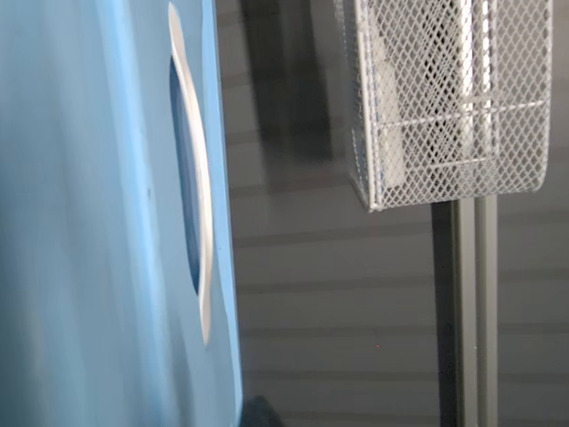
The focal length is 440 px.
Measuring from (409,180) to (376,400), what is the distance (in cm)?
32.8

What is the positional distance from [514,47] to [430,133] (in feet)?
0.216

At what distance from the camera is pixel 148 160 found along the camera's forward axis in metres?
0.076

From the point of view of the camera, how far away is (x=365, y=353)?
57.1 cm

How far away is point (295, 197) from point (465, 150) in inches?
7.33

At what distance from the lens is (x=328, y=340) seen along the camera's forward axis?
565 mm

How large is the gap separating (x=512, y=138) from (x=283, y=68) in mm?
194

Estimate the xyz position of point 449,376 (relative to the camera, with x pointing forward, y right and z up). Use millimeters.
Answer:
(581, 164, -161)

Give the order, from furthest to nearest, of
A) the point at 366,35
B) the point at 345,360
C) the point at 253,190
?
the point at 345,360, the point at 253,190, the point at 366,35

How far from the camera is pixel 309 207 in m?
0.502

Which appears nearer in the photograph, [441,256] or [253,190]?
[253,190]

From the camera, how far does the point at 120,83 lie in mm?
67

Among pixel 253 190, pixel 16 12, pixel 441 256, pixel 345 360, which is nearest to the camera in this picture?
pixel 16 12

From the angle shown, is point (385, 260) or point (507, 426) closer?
point (385, 260)

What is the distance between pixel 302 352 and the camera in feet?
1.877

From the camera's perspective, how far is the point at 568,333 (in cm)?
55.8

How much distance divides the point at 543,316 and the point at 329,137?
267mm

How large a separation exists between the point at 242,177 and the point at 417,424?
0.340 metres

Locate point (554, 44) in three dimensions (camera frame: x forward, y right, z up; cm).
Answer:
(44.9, 21.3, 13.6)

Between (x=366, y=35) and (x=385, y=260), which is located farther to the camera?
(x=385, y=260)

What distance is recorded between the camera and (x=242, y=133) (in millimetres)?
469

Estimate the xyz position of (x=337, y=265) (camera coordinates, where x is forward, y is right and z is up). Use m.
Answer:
(0.529, 0.048, -0.050)

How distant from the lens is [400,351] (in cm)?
57.0
